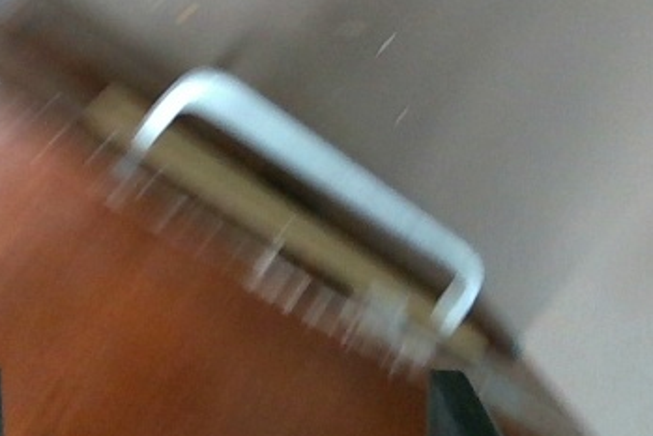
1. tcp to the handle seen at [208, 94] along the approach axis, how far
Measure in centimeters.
12
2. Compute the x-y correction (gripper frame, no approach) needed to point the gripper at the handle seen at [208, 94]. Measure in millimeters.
11 to the left and 59 up
